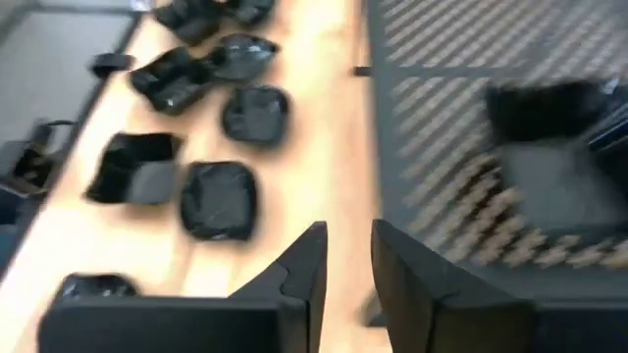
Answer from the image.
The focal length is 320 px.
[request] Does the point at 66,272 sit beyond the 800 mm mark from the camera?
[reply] no
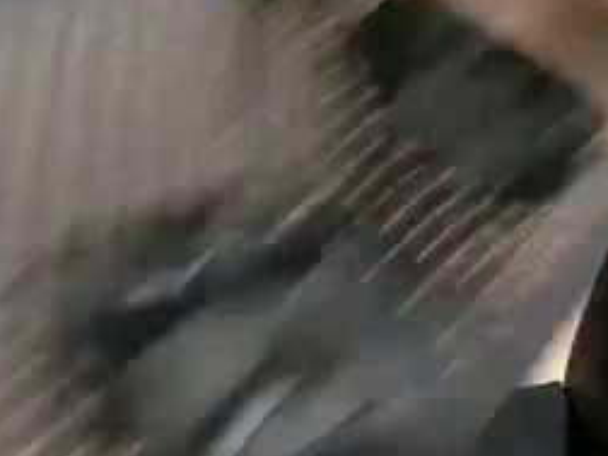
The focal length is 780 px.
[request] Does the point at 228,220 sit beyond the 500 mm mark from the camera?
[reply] no
